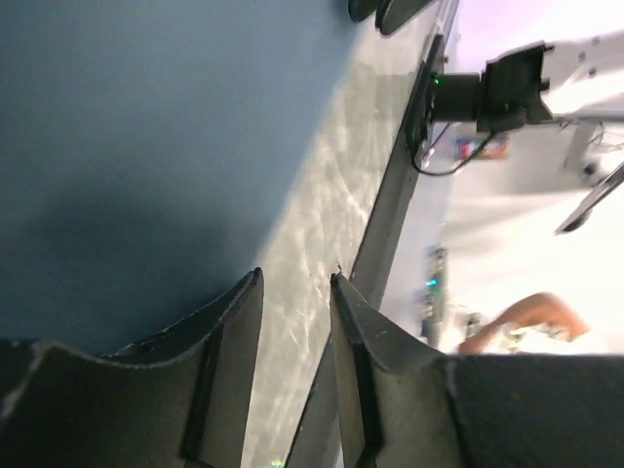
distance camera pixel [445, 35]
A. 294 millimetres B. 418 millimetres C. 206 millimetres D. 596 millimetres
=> D
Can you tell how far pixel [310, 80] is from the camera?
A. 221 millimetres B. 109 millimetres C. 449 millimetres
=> A
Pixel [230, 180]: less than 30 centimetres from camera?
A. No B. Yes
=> B
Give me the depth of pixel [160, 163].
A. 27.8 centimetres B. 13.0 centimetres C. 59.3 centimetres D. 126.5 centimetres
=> B
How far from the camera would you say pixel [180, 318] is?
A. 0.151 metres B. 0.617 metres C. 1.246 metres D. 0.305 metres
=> A
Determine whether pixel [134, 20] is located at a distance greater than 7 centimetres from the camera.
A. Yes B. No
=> A
